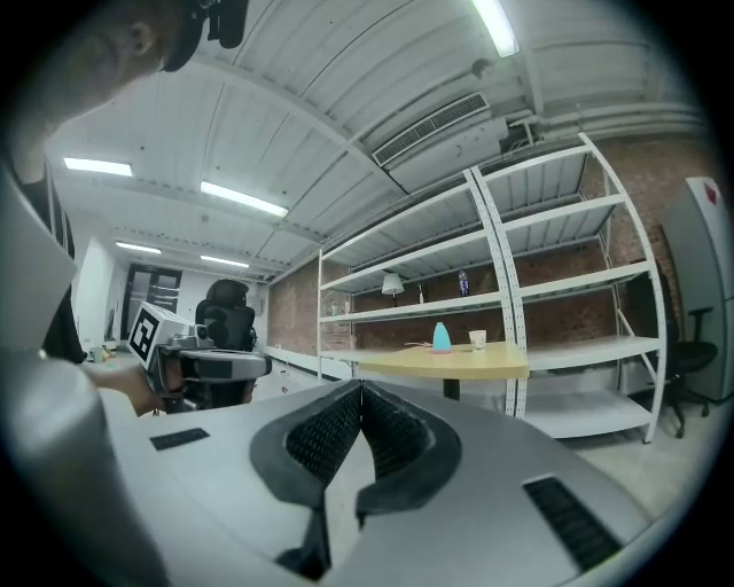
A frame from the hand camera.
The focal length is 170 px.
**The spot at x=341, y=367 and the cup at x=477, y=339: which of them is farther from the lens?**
Comparing how far the spot at x=341, y=367 and the cup at x=477, y=339 are from the camera, the farther is the spot at x=341, y=367.

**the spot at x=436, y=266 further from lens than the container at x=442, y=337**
yes

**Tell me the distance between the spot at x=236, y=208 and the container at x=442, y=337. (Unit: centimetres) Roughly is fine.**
The direct distance between the spot at x=236, y=208 and the container at x=442, y=337 works out to 336 centimetres.

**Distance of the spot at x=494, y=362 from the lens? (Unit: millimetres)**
Seen from the camera, the spot at x=494, y=362 lies at a depth of 416 millimetres.

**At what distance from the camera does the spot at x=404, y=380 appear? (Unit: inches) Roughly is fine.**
Relative to the camera, the spot at x=404, y=380 sits at a depth of 77 inches.

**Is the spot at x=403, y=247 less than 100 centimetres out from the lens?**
no

